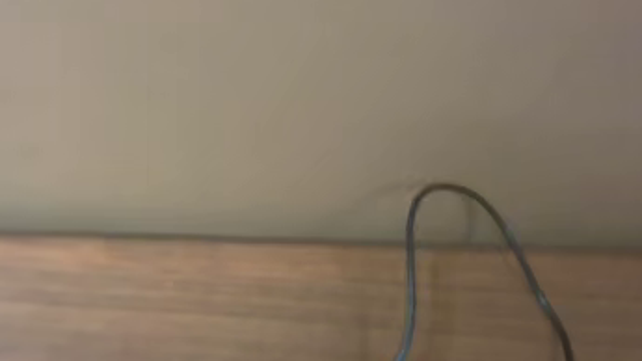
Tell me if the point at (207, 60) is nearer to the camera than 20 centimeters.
no
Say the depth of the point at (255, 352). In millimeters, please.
Looks like 295 millimeters.
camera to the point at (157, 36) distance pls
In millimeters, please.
The depth is 250 millimeters.
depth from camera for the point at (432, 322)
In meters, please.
I'd say 0.330 meters.
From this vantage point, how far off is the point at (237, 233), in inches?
Somewhere near 14.0 inches.
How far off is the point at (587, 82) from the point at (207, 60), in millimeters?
That's roughly 177 millimeters.
